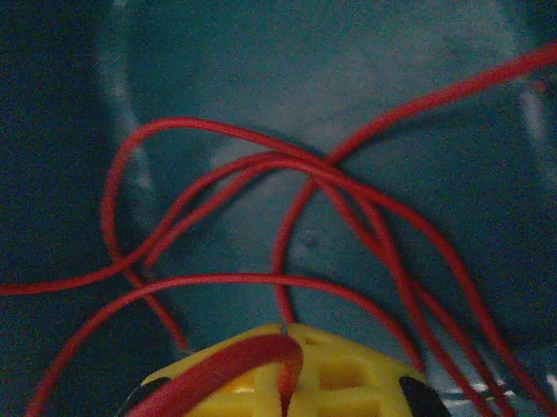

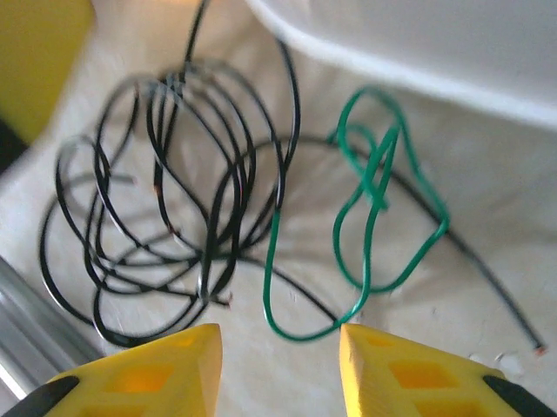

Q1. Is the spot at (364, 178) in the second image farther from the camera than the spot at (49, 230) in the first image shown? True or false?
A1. True.

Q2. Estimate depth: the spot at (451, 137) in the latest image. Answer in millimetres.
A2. 133

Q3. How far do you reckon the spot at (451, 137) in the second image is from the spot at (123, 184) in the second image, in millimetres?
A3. 176

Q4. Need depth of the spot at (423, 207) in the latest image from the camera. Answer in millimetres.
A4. 139

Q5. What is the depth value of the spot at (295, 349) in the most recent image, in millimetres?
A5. 167

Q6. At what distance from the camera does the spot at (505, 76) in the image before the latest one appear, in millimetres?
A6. 77

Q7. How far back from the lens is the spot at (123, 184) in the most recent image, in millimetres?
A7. 204

